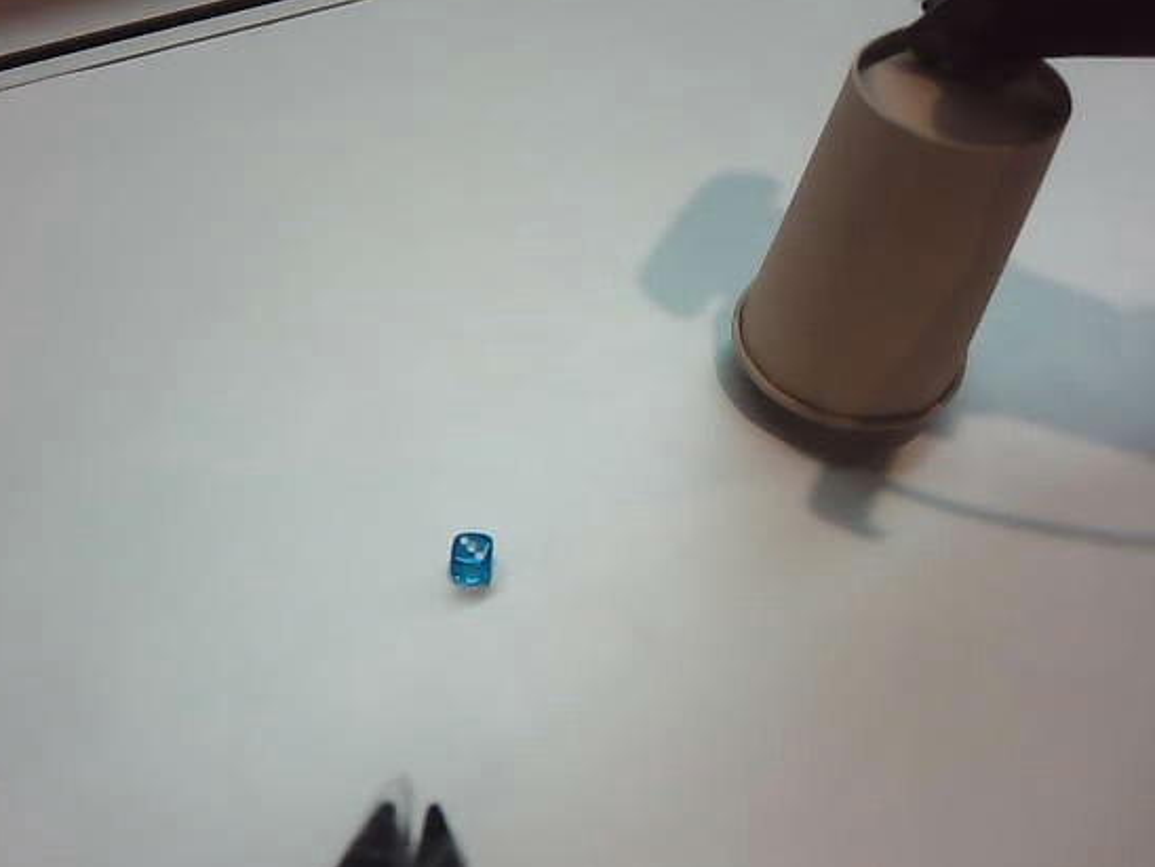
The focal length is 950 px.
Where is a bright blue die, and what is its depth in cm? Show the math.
Location: (475, 560)
Edge pixels: (471, 530), (471, 591)
Size in pixels = 591 - 530 = 61 px
True size ~ 1.7 cm
Distance = focal length * true size / size in pixels = 950 * 1.7 / 61 = 26.5 cm
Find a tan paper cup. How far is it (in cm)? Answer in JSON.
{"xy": [892, 247], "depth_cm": 25.3}
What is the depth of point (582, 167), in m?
0.390
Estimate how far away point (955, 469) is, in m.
0.300
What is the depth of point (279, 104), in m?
0.418
